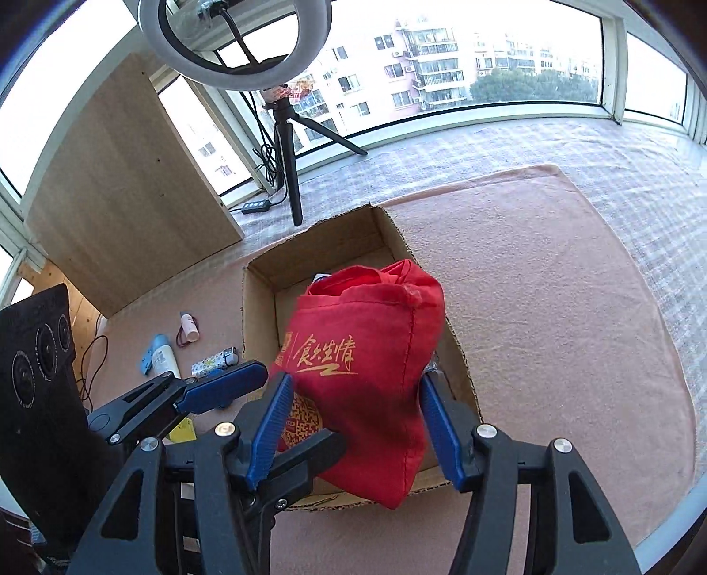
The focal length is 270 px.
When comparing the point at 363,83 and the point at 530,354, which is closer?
the point at 530,354

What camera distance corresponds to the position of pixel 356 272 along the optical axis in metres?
0.132

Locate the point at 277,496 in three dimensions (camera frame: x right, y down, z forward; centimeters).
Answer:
(-2.6, 6.3, 7.2)

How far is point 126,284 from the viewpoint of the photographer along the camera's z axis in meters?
0.464

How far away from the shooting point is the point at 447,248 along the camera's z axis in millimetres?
291

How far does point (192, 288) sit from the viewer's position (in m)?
0.421

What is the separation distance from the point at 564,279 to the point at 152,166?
1.917 ft

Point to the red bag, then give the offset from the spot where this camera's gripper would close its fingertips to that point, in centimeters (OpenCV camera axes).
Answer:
(376, 367), offset (0.7, -1.3, -2.7)

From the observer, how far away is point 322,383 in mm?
107

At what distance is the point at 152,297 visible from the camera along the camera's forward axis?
1.548ft

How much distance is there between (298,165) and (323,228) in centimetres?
28.2

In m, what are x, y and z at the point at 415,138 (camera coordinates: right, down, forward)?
(0.114, -0.315, 0.433)

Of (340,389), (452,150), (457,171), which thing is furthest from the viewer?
(452,150)

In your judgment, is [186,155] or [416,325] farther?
[186,155]

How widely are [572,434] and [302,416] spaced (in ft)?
0.749

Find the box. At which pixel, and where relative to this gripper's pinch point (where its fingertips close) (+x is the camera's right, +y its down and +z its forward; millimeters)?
[259, 301], offset (-107, -42, 161)

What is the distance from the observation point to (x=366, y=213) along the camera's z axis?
277 millimetres

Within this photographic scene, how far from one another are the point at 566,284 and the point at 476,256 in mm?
108

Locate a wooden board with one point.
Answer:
(128, 190)

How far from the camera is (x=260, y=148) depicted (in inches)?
14.78
